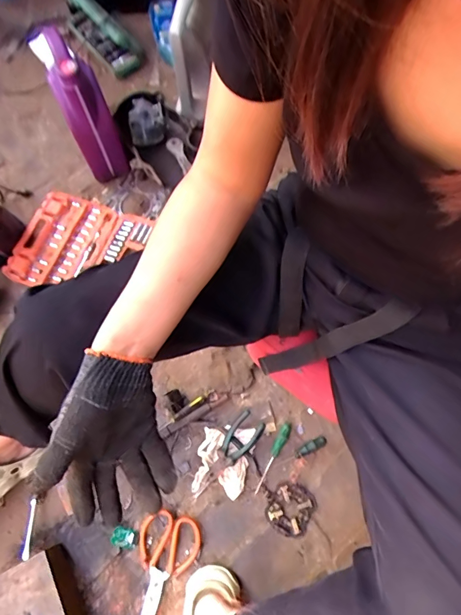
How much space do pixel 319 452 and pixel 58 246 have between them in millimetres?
720

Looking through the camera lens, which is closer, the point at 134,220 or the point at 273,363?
the point at 273,363

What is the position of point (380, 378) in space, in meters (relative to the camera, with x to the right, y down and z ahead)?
(0.188, 0.089, 0.497)

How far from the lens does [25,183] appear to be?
978mm

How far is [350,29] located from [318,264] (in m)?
0.295

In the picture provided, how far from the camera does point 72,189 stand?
0.999 m

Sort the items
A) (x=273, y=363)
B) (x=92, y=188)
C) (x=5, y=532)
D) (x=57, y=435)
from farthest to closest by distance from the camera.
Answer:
(x=92, y=188) → (x=5, y=532) → (x=273, y=363) → (x=57, y=435)

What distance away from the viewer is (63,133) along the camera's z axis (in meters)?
1.103

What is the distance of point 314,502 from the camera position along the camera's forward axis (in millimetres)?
751

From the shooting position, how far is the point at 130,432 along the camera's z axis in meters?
0.373

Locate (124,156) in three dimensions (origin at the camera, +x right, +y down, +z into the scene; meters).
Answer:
(-0.272, -0.386, 1.013)

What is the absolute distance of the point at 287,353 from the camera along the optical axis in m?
0.633

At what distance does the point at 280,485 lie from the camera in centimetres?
75.3

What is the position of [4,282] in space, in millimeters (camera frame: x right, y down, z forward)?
(-496, -54, 870)

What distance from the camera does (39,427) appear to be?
1.818 feet

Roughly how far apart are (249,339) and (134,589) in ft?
1.685

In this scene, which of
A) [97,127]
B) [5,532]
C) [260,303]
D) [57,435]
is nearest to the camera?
[57,435]

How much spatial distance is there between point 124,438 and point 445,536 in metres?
0.344

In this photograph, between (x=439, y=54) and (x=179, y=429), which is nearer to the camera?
(x=439, y=54)

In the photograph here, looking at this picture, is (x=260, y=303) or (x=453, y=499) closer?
(x=453, y=499)

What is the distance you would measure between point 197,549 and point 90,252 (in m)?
0.647

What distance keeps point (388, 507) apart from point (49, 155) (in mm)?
1083

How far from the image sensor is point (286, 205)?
515mm
